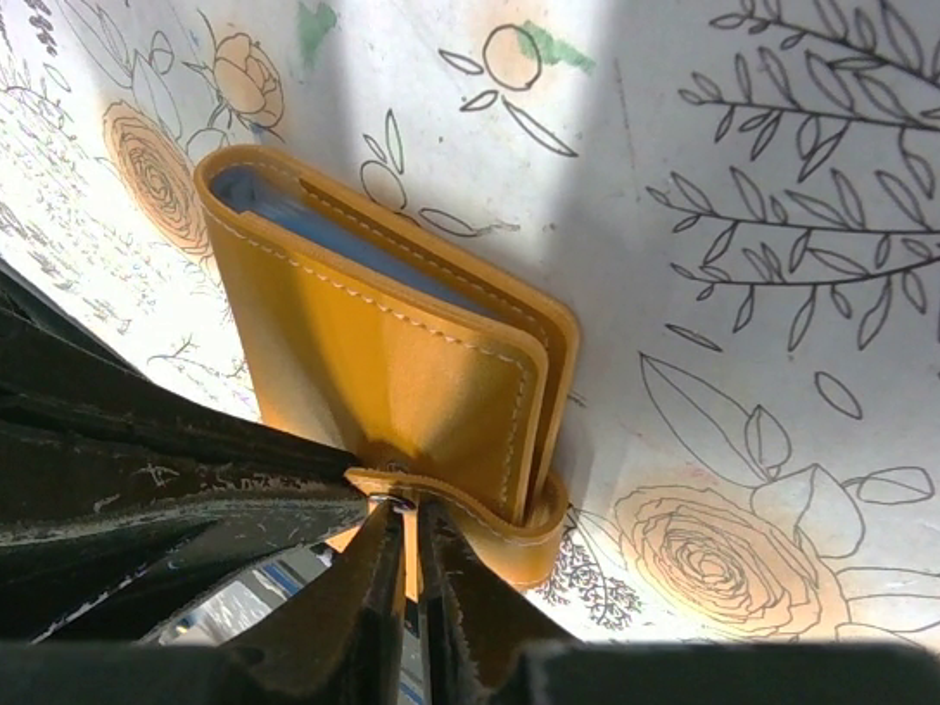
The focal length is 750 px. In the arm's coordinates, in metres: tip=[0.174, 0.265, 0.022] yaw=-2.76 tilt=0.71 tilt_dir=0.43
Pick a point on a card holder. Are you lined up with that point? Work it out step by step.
Card holder: pixel (410, 353)
Spot straight below the gripper: (410, 515)
Offset right in the picture ≈ -0.003 m
Offset up in the picture ≈ 0.042 m
Picture right, in the arm's axes = (cos(yaw), sin(yaw)) = (cos(-2.76), sin(-2.76)) = (-0.928, -0.372)
Picture up, in the arm's axes = (-sin(yaw), cos(yaw)) = (0.372, -0.928)
Move = offset right × picture right + offset up × picture up = -0.003 × (-0.928, -0.372) + 0.042 × (0.372, -0.928) = (0.018, -0.038) m
Target = tip + move = (0.174, 0.265) + (0.018, -0.038) = (0.192, 0.227) m
Length of the move = √(0.018² + (-0.038)²) = 0.042 m
Lined up (within 0.02 m)? 0.042 ≥ 0.02, so no
